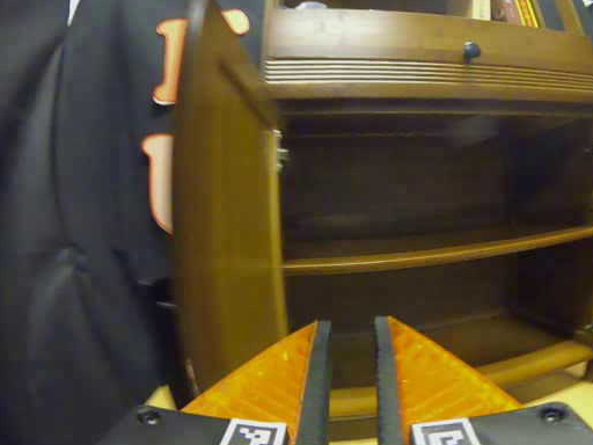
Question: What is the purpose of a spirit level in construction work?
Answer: A spirit level is used to check whether a surface is perfectly horizontal or vertical.

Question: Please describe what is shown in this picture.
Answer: The picture shows a gripper in front of a brown wooden cabinet with an open door and empty shelves, beside dark fabric bearing orange and pale letter-like shapes.

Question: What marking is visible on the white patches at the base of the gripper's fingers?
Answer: Black-and-white square marker patterns

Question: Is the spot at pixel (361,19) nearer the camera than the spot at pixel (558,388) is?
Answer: yes

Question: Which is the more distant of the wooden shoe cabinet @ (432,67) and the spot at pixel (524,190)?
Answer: I think the spot at pixel (524,190).

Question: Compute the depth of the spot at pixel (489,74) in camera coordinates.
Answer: 17.3 in, roughly.

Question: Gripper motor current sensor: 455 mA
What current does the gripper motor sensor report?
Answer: The gripper motor sensor reports a current of 455 mA.

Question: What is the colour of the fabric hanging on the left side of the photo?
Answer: The hanging fabric is black or very dark in colour.

